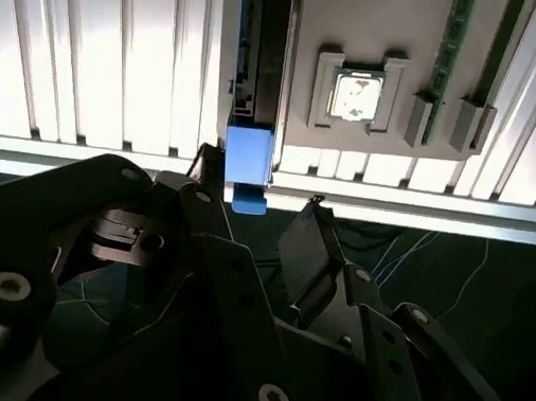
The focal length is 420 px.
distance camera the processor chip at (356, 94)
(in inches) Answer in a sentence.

Relative to the camera, the processor chip at (356, 94) sits at a depth of 11.9 inches.

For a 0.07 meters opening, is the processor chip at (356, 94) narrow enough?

yes

